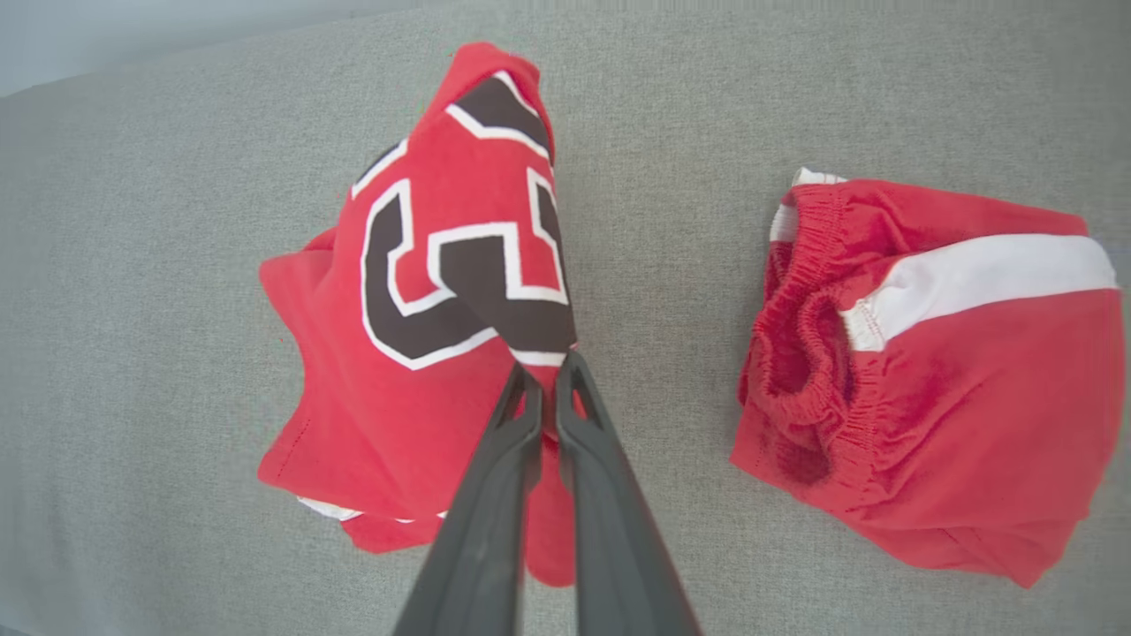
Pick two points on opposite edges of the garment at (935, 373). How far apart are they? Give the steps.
Physical size ~ 15.9 cm
Edges: (898, 557), (971, 196)
Size in the image = sqrt((971 - 898)**2 + (557 - 196)**2) = 368 px
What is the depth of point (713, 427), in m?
0.212
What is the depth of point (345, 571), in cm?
24.8
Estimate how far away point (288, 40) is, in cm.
30.8
